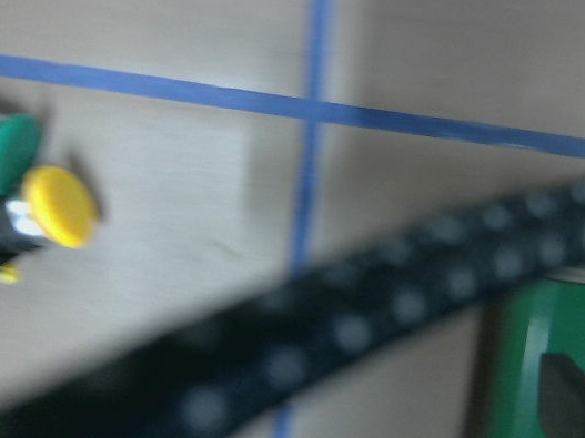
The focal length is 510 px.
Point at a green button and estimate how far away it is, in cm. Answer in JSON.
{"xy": [9, 144], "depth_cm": 22.6}
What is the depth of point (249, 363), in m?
0.14
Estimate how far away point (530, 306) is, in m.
0.21
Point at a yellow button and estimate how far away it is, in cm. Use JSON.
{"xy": [63, 209], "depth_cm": 23.1}
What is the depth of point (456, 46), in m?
0.25
